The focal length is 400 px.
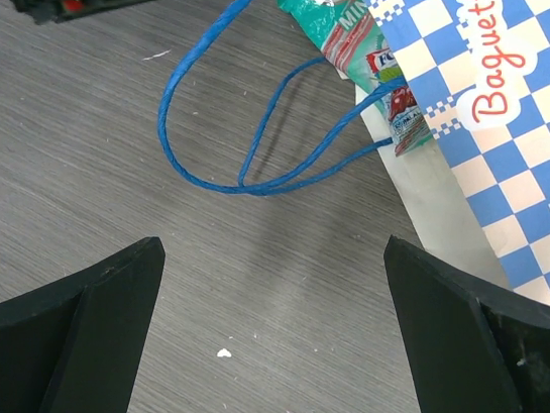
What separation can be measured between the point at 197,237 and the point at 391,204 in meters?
0.15

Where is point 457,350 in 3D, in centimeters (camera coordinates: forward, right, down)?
(9.1, 4.2, 3.3)

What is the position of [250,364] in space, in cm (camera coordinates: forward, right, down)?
(29.0, -1.8, 11.5)

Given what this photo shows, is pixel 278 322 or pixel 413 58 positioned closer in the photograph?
pixel 413 58

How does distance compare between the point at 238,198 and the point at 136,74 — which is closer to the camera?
the point at 238,198

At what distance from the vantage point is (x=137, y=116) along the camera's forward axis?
0.32m

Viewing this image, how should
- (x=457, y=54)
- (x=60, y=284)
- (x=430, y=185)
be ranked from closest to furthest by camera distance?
(x=60, y=284) → (x=457, y=54) → (x=430, y=185)

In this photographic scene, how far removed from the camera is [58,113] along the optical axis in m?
0.33

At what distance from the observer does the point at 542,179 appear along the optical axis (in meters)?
0.14

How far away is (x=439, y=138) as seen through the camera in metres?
0.14

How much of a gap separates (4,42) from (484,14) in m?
0.39

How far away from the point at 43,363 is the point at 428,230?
0.821ft

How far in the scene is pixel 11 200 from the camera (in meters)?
0.33

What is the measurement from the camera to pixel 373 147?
0.28m

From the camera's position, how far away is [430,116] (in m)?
0.14

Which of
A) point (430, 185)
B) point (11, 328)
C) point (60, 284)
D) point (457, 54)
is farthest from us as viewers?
point (430, 185)

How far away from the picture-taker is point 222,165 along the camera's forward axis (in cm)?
30.5

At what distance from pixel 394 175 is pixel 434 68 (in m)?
0.14

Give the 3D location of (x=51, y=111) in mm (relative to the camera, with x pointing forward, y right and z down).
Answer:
(334, -189, -81)

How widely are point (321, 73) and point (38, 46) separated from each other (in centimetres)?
24.8

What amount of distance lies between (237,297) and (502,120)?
0.703 ft

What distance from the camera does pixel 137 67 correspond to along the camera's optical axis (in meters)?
0.32

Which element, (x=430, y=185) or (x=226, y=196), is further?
(x=226, y=196)
